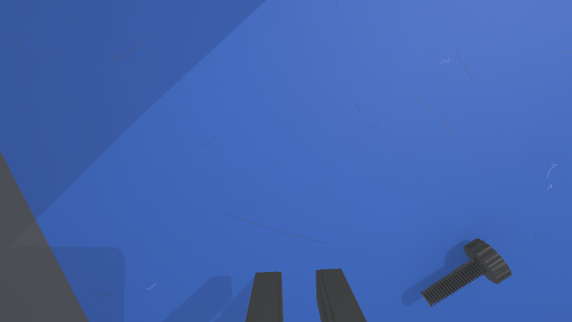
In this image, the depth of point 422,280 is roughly 18.2 centimeters.
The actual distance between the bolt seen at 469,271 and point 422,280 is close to 2.8 centimeters.
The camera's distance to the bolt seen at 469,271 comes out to 16.6 centimeters.
